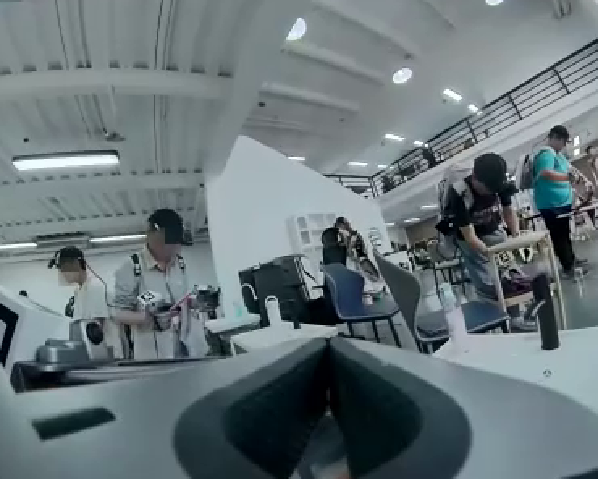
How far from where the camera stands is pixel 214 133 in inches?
96.82

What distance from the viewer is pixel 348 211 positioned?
493.9 centimetres

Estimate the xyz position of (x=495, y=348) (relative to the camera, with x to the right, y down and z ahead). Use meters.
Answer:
(0.479, 0.285, 0.471)

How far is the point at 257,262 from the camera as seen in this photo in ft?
11.34

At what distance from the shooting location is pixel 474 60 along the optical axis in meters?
3.96

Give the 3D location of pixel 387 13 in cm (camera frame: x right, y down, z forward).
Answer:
(176.8, -483.8, 377.4)

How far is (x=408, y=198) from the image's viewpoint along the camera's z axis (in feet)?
20.04

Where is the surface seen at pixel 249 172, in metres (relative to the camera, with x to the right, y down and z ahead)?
(-0.807, -1.070, 3.831)

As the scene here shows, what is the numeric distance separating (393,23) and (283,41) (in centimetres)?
483.6

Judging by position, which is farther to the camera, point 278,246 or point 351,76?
point 351,76

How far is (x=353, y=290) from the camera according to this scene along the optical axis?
175.7 cm

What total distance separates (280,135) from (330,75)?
86.71 inches

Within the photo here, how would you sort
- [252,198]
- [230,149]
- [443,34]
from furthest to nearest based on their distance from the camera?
[443,34] → [252,198] → [230,149]

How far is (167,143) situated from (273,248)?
6.688 feet

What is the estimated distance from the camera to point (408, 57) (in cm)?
502.9

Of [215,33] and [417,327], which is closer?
[417,327]

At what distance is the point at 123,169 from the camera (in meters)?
2.83

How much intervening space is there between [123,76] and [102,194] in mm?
2524

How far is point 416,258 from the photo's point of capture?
625.0 centimetres

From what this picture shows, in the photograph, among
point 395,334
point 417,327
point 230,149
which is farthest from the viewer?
point 230,149

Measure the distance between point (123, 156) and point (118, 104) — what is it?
36.45 inches

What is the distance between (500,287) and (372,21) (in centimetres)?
585.8
